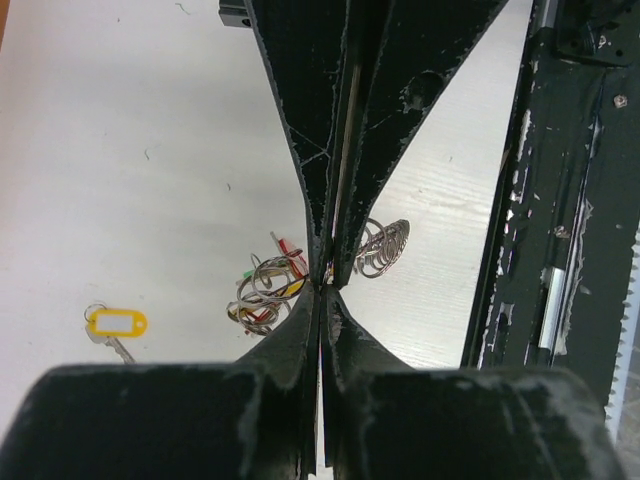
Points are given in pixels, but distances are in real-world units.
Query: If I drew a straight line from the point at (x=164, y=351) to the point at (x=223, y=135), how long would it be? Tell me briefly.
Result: They're about 0.192m apart.
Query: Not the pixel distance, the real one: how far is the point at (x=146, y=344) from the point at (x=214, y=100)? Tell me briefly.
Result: 0.219m
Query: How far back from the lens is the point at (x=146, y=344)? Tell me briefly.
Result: 0.331m from the camera.
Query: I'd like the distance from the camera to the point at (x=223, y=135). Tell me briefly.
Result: 0.339m.
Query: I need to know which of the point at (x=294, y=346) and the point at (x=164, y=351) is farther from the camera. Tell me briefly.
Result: Looks like the point at (x=164, y=351).
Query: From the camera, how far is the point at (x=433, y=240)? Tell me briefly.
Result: Maybe 0.337m.
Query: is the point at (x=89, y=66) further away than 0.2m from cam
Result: yes
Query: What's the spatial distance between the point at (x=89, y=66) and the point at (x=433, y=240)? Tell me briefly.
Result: About 0.339m.
